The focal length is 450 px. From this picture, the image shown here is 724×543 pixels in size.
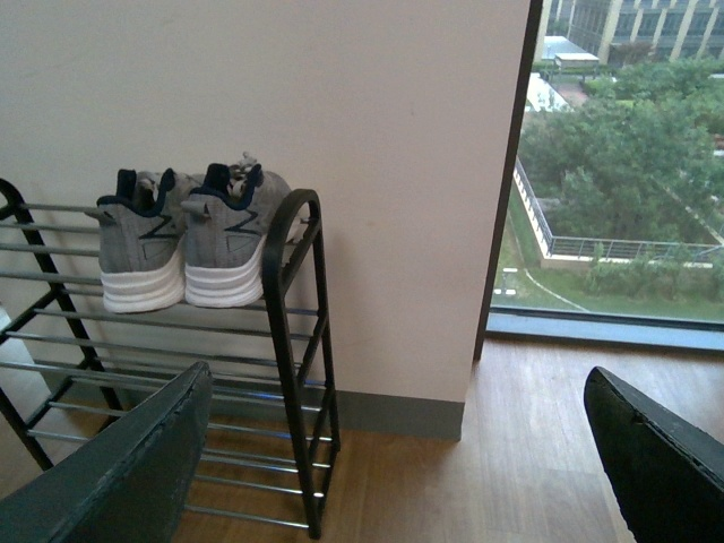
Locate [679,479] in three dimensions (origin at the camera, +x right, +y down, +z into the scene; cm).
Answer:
(5.2, 3.3, 7.3)

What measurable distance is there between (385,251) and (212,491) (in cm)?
56.3

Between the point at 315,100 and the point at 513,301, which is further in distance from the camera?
the point at 513,301

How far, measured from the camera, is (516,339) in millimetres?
1193

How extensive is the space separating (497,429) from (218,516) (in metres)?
0.569

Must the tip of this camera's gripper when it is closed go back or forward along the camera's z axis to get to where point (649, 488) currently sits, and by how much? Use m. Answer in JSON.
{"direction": "back", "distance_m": 0.021}

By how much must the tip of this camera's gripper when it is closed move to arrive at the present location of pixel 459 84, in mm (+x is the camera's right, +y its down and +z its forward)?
(104, -245, 416)

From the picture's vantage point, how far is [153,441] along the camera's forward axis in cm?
7.5

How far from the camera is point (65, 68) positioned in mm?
562

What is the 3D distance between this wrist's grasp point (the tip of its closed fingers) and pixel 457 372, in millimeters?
690

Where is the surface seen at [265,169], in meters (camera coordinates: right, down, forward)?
(-0.127, -0.142, 0.591)

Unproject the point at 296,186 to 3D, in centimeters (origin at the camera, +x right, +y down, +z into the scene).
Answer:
(-8.7, -12.1, 60.2)

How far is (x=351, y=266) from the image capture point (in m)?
0.666

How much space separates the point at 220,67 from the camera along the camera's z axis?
0.535 meters

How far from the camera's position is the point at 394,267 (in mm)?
662

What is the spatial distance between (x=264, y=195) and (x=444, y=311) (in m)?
0.351

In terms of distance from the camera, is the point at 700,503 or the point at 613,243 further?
the point at 613,243

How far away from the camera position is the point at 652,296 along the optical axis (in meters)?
1.135

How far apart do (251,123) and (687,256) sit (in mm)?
1042

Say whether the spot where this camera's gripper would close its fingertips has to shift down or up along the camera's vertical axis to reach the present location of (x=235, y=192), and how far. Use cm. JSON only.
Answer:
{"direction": "up", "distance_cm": 10.9}

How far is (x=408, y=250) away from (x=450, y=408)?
37.3 centimetres

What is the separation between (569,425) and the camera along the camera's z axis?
947mm

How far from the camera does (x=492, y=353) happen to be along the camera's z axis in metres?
1.150

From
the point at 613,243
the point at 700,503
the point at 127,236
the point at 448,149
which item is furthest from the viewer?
the point at 613,243

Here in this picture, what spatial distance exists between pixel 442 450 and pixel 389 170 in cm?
59.7

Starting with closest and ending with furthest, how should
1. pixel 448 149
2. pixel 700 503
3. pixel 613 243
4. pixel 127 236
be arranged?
pixel 700 503
pixel 127 236
pixel 448 149
pixel 613 243

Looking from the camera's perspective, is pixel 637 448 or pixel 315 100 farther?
pixel 315 100
